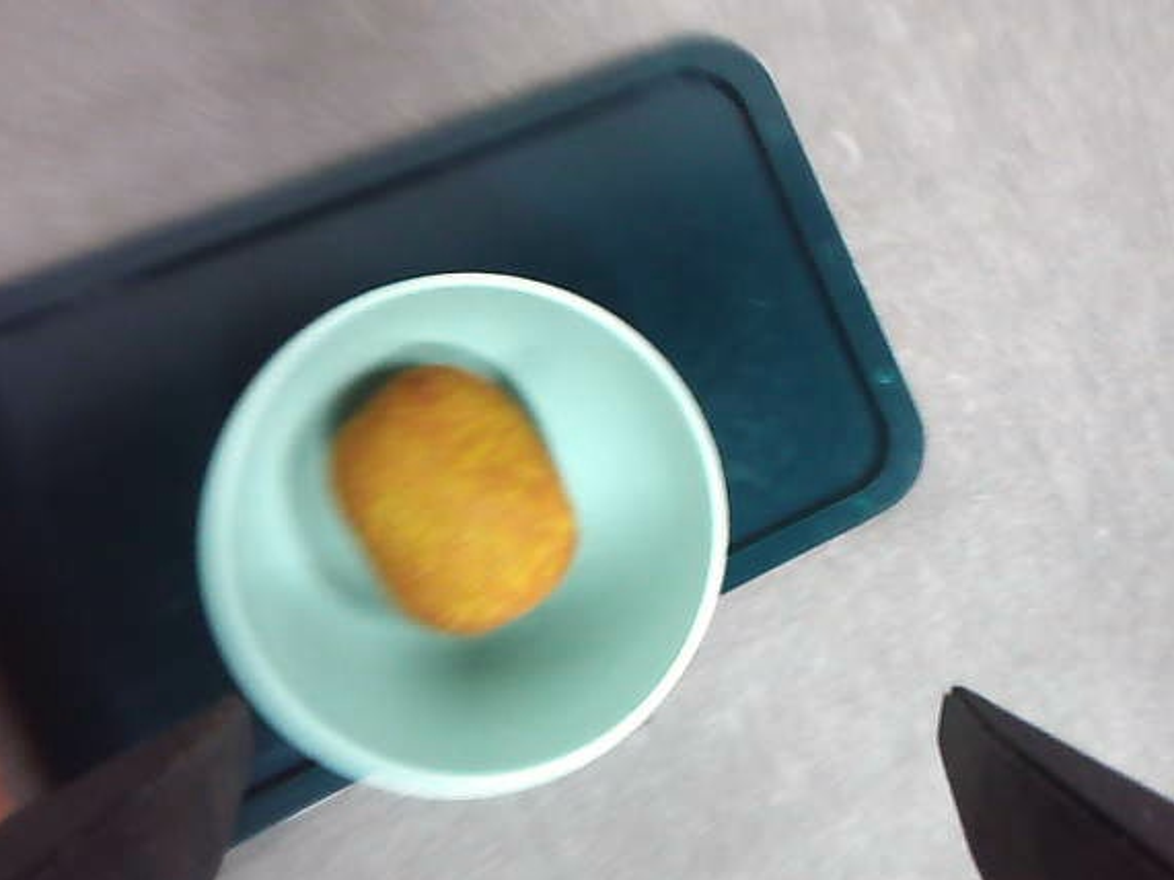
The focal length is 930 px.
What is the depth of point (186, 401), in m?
0.26
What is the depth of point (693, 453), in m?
0.24
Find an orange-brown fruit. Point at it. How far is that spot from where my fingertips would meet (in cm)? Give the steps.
Where the fingertips would meet: at (606, 718), depth ≈ 12.3 cm
Orange-brown fruit: at (455, 527), depth ≈ 22.7 cm
Forward = object depth − fingertip depth = 22.7 − 12.3 = 10.4 cm
Right of the fingertips ≈ -3.6 cm
Down from the fingertips ≈ -2.2 cm
Distance = √(forward² + right² + down²) = √(10.4² + (-3.6)² + (-2.2)²) = 11.2 cm
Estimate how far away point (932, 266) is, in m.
0.32
